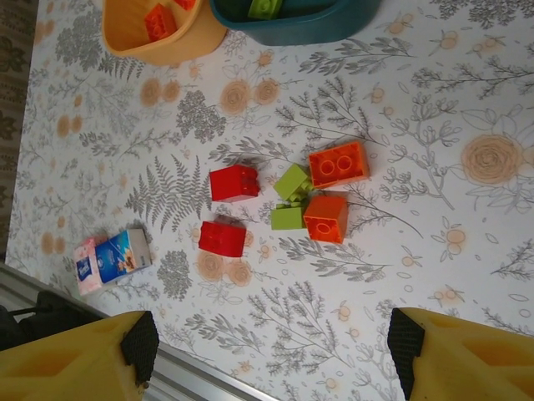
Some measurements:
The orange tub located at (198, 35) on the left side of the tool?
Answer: yes
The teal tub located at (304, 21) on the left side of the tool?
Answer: no
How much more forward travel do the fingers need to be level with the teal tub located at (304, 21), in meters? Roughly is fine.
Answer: 0.23
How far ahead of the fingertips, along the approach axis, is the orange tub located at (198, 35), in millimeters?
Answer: 327
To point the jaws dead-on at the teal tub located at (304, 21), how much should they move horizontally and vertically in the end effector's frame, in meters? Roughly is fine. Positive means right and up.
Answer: (0.03, 0.09)
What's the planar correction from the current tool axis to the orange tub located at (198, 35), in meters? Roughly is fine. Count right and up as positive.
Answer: (-0.08, 0.09)
